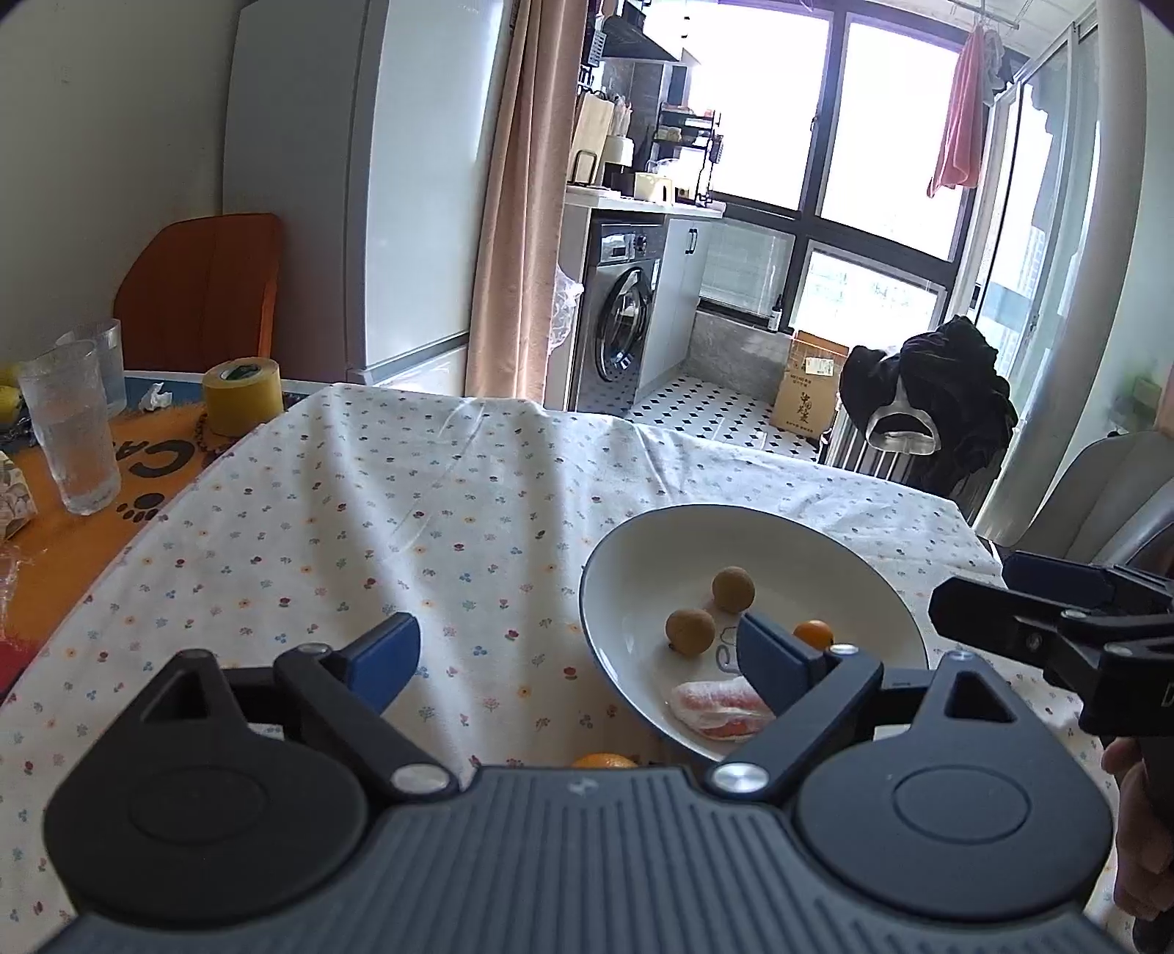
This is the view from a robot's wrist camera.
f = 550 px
- I'd like the distance from the camera to the yellow tape roll at [242, 392].
- Around 0.415 m.
- the depth at the white bowl at [658, 561]?
- 0.332 m, roughly.
- open gripper how much for the brown round fruit at [690, 630]?
- Somewhere near 0.027 m.
